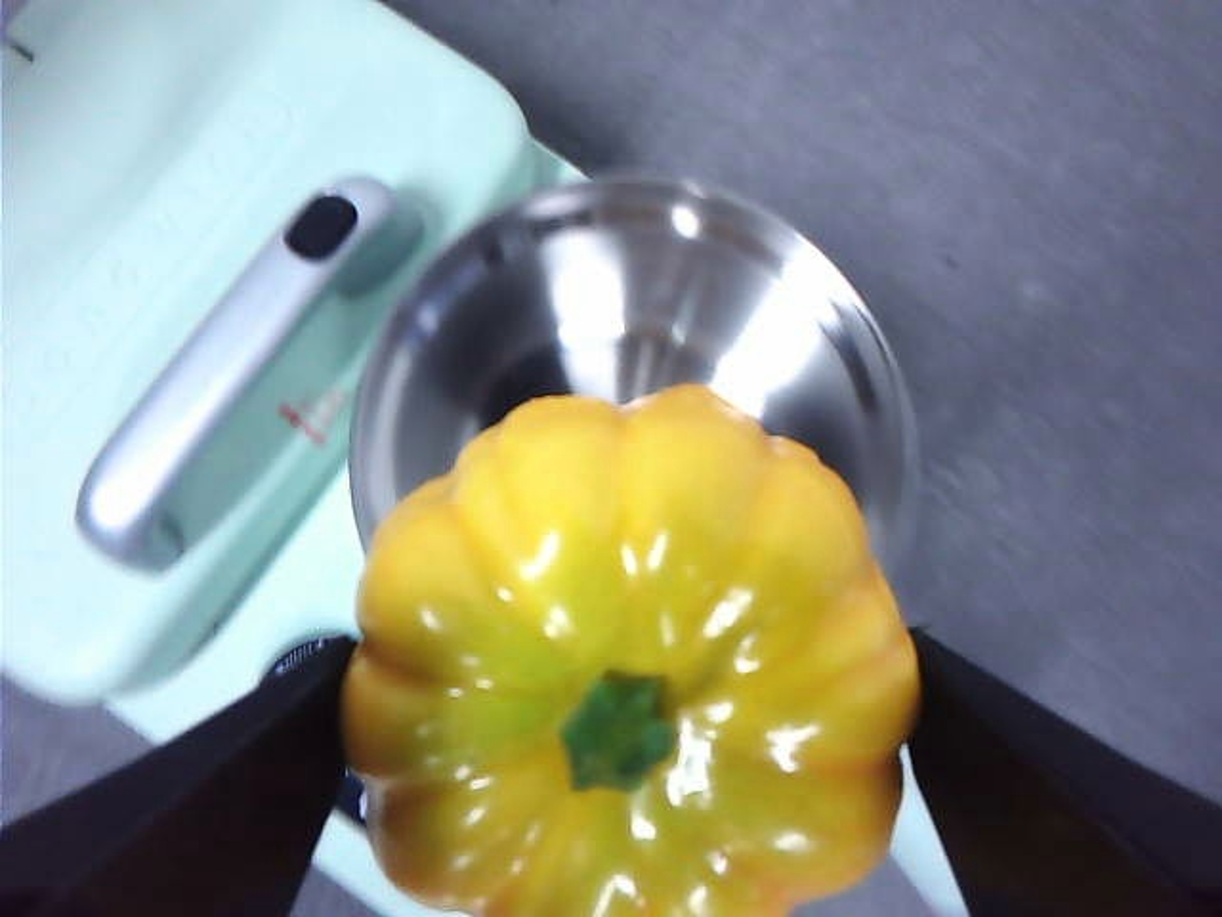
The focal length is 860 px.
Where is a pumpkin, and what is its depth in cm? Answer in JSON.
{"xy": [631, 738], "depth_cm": 8.9}
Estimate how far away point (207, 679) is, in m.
0.305
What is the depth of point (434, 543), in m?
0.098
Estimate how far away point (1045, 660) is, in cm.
37.6
